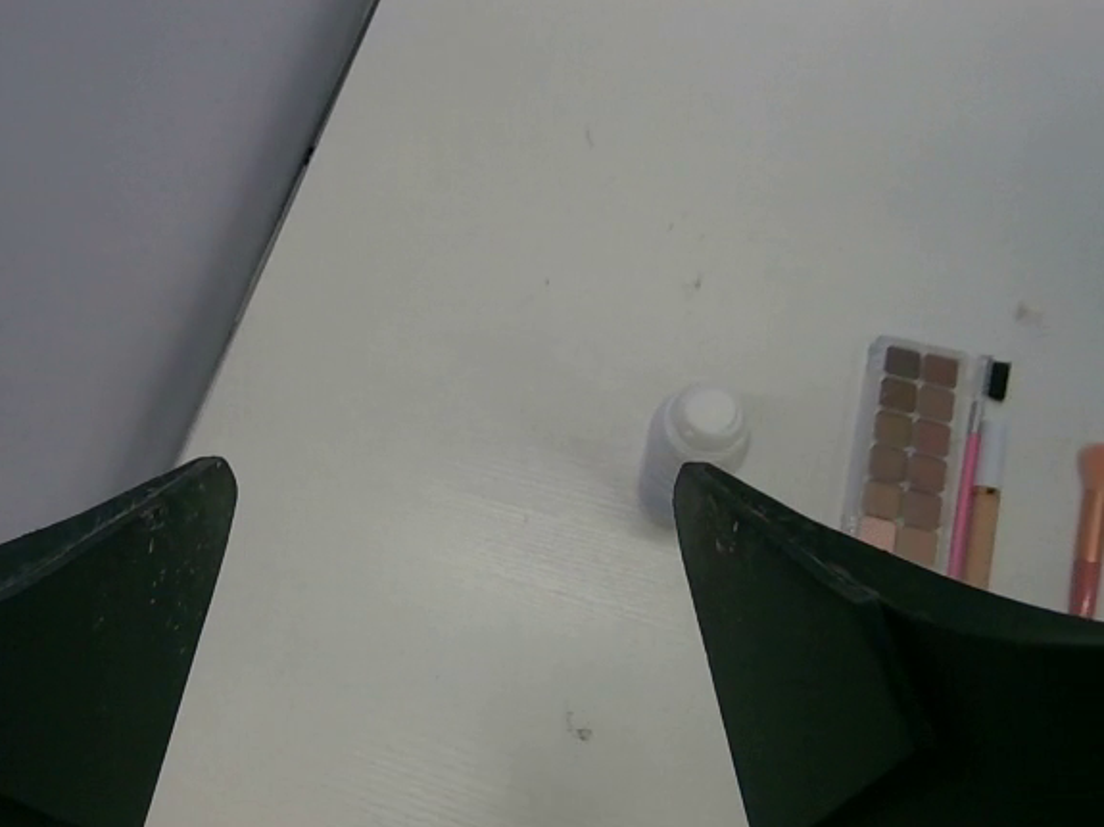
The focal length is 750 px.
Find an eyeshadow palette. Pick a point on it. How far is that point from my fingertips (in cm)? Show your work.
Where the fingertips would meet: pixel (454, 474), depth ~ 14.9 cm
Eyeshadow palette: pixel (918, 396), depth ~ 43.1 cm
Ahead = object depth - fingertip depth = 43.1 - 14.9 = 28.2 cm
Right of the fingertips ~ 25.9 cm
Down from the fingertips ~ -1.3 cm
Total distance = sqrt(ahead**2 + right**2 + down**2) = sqrt(28.2**2 + 25.9**2 + (-1.3)**2) = 38.3 cm
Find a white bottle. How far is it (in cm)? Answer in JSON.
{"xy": [696, 423], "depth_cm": 28.7}
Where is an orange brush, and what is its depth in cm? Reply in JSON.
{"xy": [1085, 586], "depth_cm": 38.8}
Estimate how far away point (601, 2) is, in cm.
56.1
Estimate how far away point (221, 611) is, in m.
0.45
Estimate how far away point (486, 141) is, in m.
0.53
